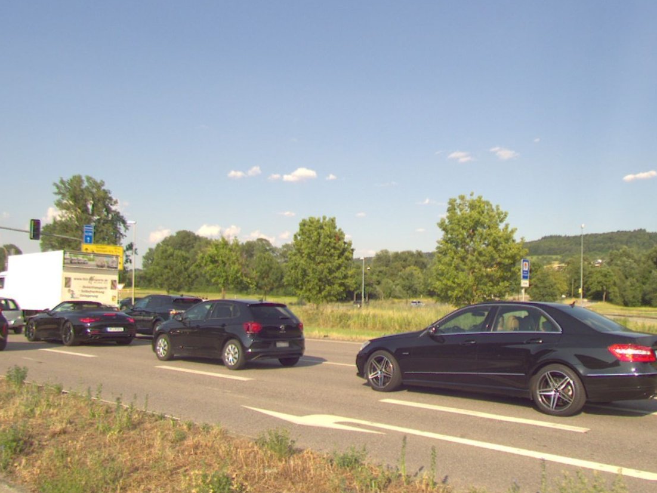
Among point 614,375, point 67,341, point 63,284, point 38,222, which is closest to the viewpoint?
point 614,375

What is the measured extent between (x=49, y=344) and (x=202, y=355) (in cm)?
892

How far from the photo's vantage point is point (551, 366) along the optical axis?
7.68 metres

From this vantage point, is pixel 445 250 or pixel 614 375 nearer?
pixel 614 375

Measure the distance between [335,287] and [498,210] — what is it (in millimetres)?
14796

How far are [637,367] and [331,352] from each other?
39.9 feet

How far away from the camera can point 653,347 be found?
668cm

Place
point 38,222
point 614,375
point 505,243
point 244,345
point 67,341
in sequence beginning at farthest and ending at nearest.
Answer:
1. point 38,222
2. point 505,243
3. point 67,341
4. point 244,345
5. point 614,375

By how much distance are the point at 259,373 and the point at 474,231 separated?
2761cm

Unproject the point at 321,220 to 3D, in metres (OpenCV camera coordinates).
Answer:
(-0.51, -2.07, 50.59)

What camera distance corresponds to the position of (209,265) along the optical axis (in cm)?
7046

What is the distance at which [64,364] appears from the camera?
42.2 feet

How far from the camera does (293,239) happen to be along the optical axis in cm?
5005

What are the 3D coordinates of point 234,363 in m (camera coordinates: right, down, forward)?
(-1.86, 2.27, 11.92)

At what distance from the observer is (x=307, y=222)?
4952cm

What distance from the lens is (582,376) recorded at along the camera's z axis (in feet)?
23.6

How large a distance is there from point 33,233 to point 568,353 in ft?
131

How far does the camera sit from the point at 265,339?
1194cm

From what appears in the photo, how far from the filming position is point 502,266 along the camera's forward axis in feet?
125

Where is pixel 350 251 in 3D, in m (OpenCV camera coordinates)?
(1.87, 0.45, 49.46)

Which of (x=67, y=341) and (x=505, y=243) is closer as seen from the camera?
(x=67, y=341)

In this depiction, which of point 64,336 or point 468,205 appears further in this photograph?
point 468,205

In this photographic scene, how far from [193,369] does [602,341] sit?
26.9ft
